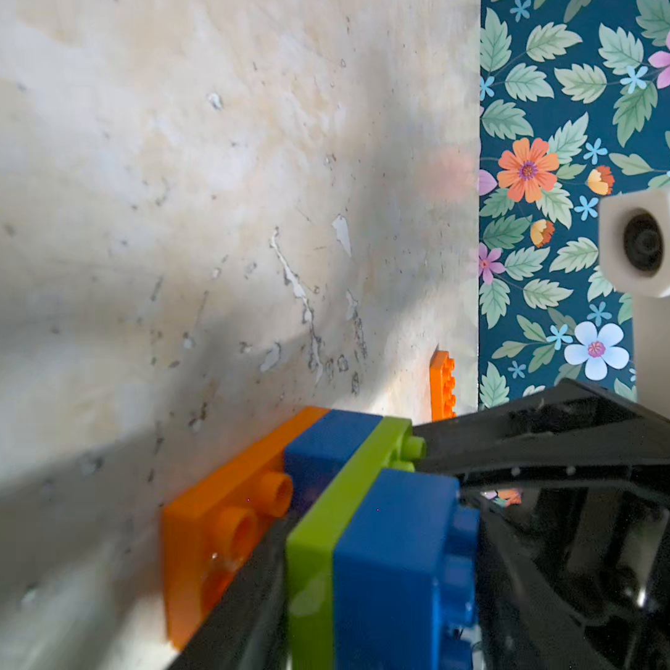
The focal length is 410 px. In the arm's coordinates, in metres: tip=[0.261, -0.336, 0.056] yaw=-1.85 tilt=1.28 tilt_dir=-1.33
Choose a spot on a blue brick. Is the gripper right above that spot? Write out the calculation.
Blue brick: pixel (326, 445)
Going straight down, the gripper lands at: (270, 515)
Error right in the picture ≈ 0.016 m
Error up in the picture ≈ 0.014 m
Picture right, in the arm's axes = (cos(yaw), sin(yaw)) = (cos(-1.85), sin(-1.85)) = (-0.276, -0.961)
Picture up, in the arm's axes = (-sin(yaw), cos(yaw)) = (0.961, -0.276)
Move = error right × picture right + error up × picture up = 0.016 × (-0.276, -0.961) + 0.014 × (0.961, -0.276) = (0.009, -0.019) m
New position = tip + move = (0.261, -0.336) + (0.009, -0.019) = (0.270, -0.355) m
Length of the move = √(0.009² + (-0.019)²) = 0.021 m
Lined up (within 0.02 m)? 0.021 ≥ 0.02, so no
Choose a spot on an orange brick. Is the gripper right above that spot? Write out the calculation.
Orange brick: pixel (215, 522)
Going straight down, the gripper lands at: (270, 515)
Error right in the picture ≈ -0.016 m
Error up in the picture ≈ 0.006 m
Picture right, in the arm's axes = (cos(yaw), sin(yaw)) = (cos(-1.85), sin(-1.85)) = (-0.276, -0.961)
Picture up, in the arm's axes = (-sin(yaw), cos(yaw)) = (0.961, -0.276)
Move = error right × picture right + error up × picture up = -0.016 × (-0.276, -0.961) + 0.006 × (0.961, -0.276) = (0.010, 0.014) m
New position = tip + move = (0.261, -0.336) + (0.010, 0.014) = (0.271, -0.322) m
Length of the move = √(0.010² + 0.014²) = 0.017 m
Lined up (within 0.02 m)? 0.017 < 0.02, so yes
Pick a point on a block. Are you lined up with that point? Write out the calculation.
Block: pixel (405, 575)
Going straight down, the gripper lands at: (270, 515)
Error right in the picture ≈ -0.024 m (as if seen from straight overhead; perspective puts the point's pixel right of the landing spot)
Error up in the picture ≈ 0.007 m (as if seen from straight overhead; perspective puts the point's pixel below the landing spot)
Picture right, in the arm's axes = (cos(yaw), sin(yaw)) = (cos(-1.85), sin(-1.85)) = (-0.276, -0.961)
Picture up, in the arm's axes = (-sin(yaw), cos(yaw)) = (0.961, -0.276)
Move = error right × picture right + error up × picture up = -0.024 × (-0.276, -0.961) + 0.007 × (0.961, -0.276) = (0.013, 0.021) m
New position = tip + move = (0.261, -0.336) + (0.013, 0.021) = (0.274, -0.315) m
Length of the move = √(0.013² + 0.021²) = 0.025 m
Lined up (within 0.02 m)? 0.025 ≥ 0.02, so no
